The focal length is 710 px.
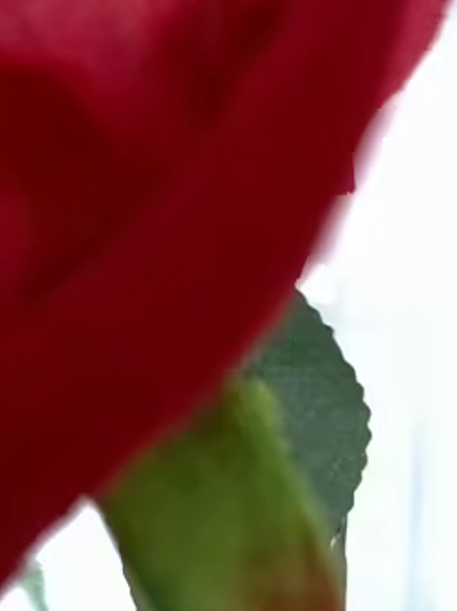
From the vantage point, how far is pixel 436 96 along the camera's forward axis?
0.777ft

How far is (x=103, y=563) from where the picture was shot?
0.287 metres

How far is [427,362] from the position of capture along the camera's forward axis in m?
0.239

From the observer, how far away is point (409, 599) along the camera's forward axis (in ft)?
0.860

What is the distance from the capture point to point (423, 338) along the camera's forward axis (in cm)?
24.1
